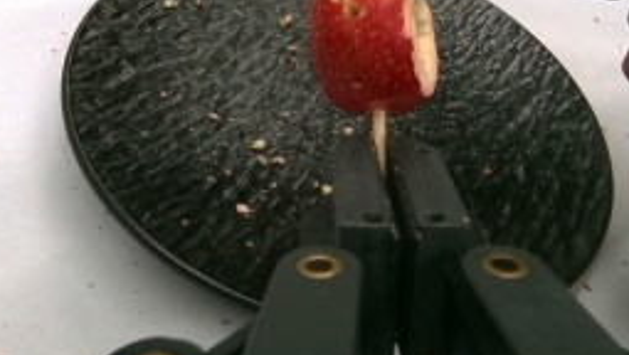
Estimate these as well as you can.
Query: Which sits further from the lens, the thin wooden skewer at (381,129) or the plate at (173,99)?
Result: plate
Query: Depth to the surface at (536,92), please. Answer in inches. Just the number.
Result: 9.2
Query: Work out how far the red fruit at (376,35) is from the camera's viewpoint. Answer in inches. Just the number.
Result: 3.5
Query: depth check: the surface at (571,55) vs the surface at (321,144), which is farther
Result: surface at (571,55)
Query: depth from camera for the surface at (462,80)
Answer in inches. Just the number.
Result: 9.4
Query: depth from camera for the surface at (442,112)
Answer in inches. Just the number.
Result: 8.8
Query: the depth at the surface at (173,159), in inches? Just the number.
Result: 6.8
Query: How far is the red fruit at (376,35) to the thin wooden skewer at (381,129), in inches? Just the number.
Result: 0.7
